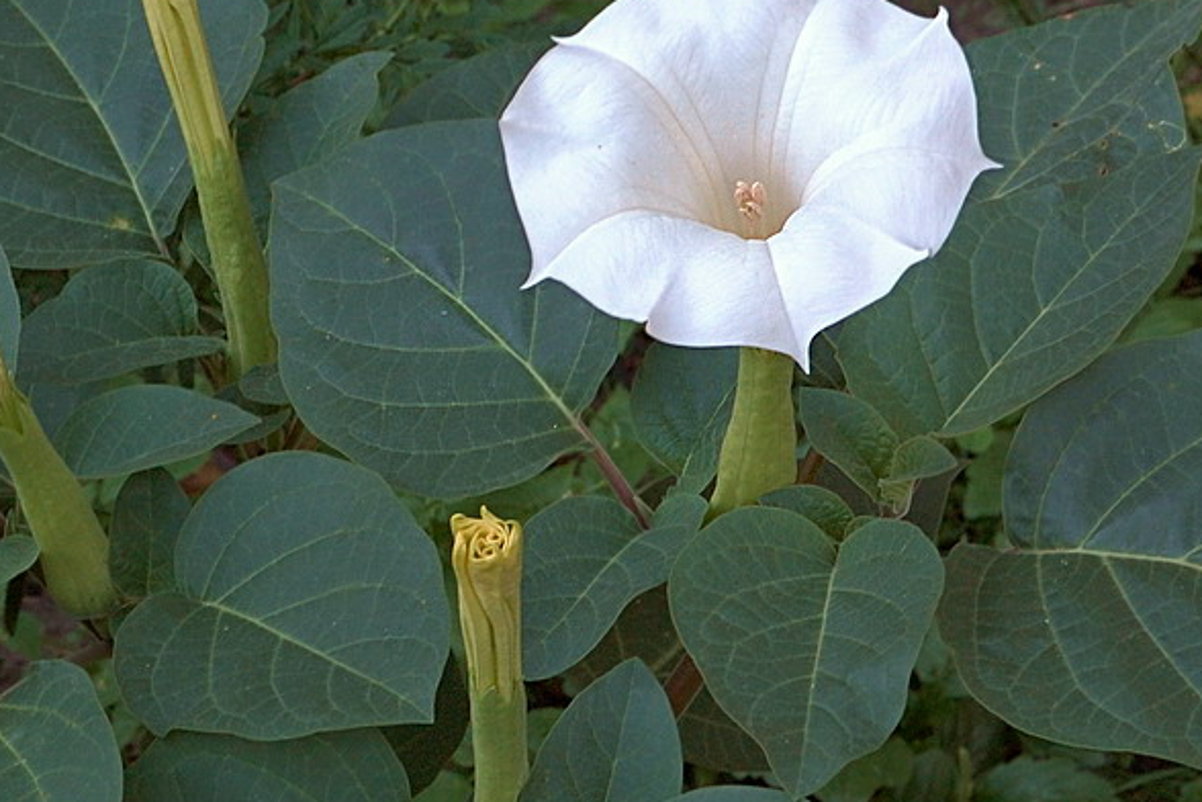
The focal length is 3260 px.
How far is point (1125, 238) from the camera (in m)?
1.017
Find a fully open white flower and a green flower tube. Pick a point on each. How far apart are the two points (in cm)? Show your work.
Fully open white flower: at (741, 148), depth ≈ 96.3 cm
Green flower tube: at (201, 123), depth ≈ 103.6 cm
Offset in the image plane ≈ 16.8 cm
Depth offset = 103.6 − 96.3 = 7.3 cm
Total distance = √(offset in the image plane² + depth offset²) = √(16.8² + 7.3²) = 18.3 cm
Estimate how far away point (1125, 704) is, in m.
0.974
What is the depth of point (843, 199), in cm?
88.7
